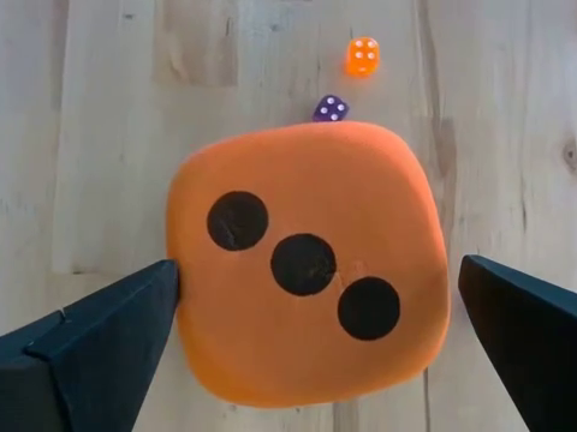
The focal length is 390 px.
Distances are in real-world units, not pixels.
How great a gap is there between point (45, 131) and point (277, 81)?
11.7 cm

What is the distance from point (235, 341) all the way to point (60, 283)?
0.119 m

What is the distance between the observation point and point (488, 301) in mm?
95

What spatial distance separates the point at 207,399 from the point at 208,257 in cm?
10.2

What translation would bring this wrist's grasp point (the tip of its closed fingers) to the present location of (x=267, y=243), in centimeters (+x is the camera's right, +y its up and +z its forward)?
(-1.7, 1.0, 0.0)

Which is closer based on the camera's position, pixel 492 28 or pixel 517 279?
pixel 517 279

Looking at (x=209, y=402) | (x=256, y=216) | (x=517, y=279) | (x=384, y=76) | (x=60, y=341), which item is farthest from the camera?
(x=384, y=76)

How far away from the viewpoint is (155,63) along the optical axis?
0.197 m

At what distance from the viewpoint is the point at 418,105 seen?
19.9 centimetres

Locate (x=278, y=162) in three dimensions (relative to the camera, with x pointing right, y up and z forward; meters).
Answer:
(-0.003, 0.015, 0.112)

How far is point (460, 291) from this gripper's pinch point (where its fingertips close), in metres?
0.038

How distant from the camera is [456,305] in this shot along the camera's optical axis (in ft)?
0.617

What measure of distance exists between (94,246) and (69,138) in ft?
0.180

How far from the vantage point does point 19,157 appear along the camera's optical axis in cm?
18.9

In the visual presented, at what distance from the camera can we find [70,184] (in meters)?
0.188

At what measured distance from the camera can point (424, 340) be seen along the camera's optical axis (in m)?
0.108

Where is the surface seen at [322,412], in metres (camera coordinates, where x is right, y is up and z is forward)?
(0.016, -0.091, 0.181)

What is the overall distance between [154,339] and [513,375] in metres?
0.082

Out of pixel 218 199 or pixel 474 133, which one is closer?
pixel 218 199

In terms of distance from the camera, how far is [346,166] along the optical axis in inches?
4.37

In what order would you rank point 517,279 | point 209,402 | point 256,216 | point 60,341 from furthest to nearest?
point 209,402 > point 256,216 > point 517,279 > point 60,341

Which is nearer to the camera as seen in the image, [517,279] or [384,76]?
[517,279]

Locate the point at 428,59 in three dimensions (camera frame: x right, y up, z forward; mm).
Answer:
(73, 82, 203)

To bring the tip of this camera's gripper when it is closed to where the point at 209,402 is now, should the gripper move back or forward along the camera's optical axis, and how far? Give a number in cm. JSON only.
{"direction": "forward", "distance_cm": 7.0}

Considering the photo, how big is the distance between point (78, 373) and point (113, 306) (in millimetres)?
14

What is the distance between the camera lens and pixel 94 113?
0.632ft

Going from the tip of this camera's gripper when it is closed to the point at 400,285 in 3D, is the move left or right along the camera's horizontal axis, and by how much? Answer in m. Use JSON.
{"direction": "right", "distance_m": 0.020}
